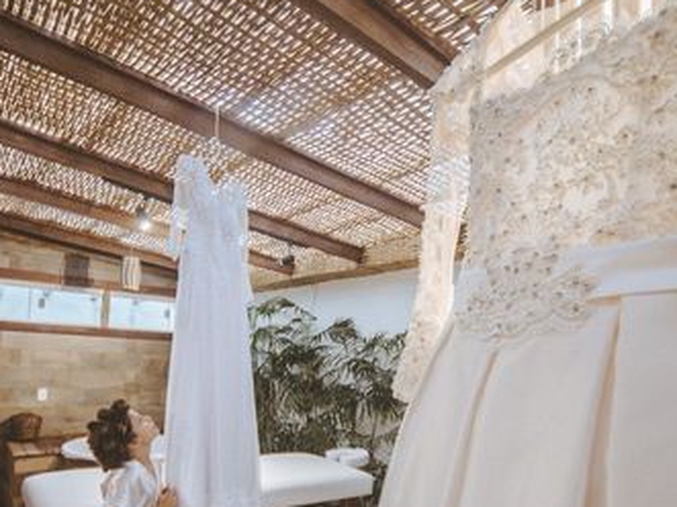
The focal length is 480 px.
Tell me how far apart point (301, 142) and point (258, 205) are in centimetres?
130

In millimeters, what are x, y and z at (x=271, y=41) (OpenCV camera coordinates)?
(-301, -872, 2248)

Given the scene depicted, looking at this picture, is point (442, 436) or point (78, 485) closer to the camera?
point (442, 436)

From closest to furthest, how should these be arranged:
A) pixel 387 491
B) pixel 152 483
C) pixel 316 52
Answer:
pixel 387 491
pixel 152 483
pixel 316 52

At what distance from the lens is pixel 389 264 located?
181 inches

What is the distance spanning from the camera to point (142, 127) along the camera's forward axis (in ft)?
9.90

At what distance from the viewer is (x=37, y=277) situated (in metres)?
5.74

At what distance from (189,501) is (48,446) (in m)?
3.77

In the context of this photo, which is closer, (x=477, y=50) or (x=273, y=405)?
(x=477, y=50)

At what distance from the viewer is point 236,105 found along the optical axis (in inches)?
106

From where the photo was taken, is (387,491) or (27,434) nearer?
(387,491)

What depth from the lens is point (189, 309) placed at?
2.18 metres

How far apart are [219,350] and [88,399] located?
4.55 meters

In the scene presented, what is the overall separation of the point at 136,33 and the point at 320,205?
210 centimetres

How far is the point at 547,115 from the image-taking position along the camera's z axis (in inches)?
40.1

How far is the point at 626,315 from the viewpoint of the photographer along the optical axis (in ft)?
2.43

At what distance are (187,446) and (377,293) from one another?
3.51 meters

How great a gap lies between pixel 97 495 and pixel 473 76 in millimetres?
2441

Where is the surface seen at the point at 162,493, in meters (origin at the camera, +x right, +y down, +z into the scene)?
(-0.79, 1.08, 1.95)

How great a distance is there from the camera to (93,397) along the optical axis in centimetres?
571

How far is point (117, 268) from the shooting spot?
250 inches

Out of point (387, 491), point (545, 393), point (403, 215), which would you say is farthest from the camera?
point (403, 215)

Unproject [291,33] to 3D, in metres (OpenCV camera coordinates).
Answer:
(-0.21, -0.88, 2.20)
